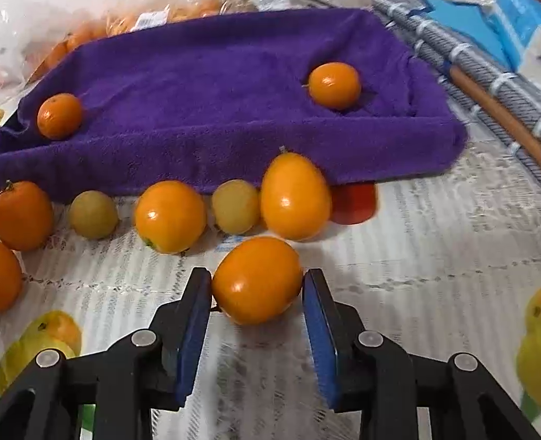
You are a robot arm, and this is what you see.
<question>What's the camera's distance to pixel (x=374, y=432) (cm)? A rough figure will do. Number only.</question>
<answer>5</answer>
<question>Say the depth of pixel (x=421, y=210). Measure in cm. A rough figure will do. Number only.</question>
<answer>16</answer>
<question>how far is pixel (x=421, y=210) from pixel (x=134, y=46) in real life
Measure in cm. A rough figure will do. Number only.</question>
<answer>32</answer>
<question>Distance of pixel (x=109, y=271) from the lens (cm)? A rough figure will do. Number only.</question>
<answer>15</answer>
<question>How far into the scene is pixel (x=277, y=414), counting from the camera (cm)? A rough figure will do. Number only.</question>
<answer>10</answer>
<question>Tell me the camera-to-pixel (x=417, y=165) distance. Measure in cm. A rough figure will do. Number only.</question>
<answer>16</answer>
